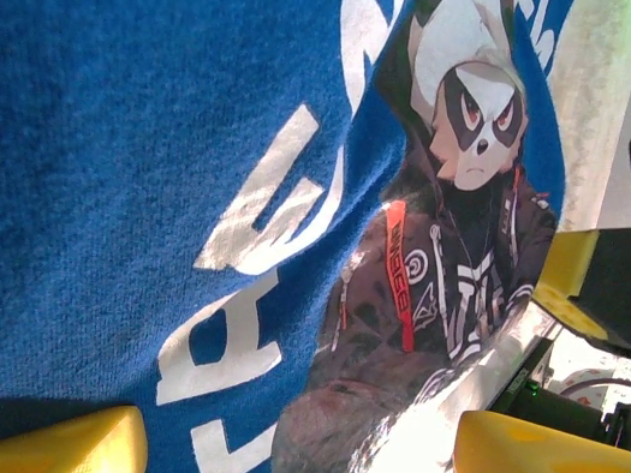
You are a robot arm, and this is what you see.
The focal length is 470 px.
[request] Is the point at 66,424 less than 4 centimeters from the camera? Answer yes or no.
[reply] no
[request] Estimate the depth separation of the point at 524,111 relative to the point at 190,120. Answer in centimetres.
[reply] 10.5 centimeters
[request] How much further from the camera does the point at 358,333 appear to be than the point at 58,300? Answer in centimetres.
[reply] 5.8 centimeters
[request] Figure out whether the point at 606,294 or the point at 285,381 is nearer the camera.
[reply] the point at 285,381
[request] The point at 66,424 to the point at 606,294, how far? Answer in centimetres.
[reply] 22.6 centimeters
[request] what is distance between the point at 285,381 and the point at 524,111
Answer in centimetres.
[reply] 13.2 centimeters
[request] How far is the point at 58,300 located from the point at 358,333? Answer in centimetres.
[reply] 7.8 centimeters
